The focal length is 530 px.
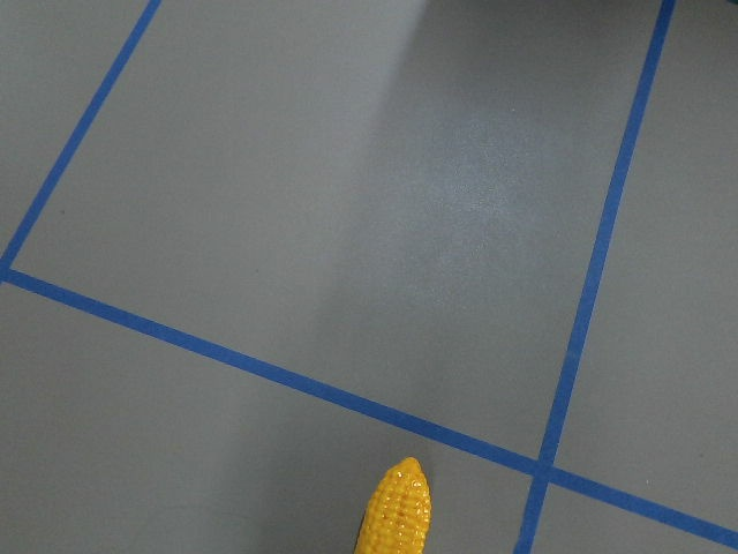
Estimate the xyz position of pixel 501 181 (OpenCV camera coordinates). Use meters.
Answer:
(0.098, -0.069, 0.394)

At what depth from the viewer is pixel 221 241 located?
38.5 centimetres

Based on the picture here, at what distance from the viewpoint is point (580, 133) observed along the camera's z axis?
40.4 centimetres

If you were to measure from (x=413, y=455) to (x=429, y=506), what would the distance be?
0.128 ft

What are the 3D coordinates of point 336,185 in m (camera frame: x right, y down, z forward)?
(-0.025, -0.067, 0.395)

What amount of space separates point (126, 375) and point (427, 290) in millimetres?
214

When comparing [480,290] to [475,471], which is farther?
[480,290]

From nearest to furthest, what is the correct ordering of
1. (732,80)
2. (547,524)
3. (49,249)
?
(547,524), (49,249), (732,80)

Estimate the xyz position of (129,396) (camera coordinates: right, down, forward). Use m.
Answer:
(-0.161, 0.082, 0.358)

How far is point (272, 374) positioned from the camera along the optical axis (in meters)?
0.361

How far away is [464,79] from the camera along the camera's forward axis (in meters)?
0.417

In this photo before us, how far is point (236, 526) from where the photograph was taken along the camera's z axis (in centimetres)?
33.7

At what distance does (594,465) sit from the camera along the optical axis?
343 mm

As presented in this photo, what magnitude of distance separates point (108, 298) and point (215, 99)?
0.559 ft

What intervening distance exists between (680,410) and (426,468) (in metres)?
0.173

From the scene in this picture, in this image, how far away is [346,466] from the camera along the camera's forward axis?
345 mm

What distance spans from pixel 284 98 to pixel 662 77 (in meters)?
0.296

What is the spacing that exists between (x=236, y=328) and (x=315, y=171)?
12.9 cm

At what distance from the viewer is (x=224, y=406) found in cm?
35.6

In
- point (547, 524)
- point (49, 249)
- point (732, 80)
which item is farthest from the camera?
point (732, 80)

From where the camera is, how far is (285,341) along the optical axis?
0.366 m

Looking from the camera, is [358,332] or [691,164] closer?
[358,332]
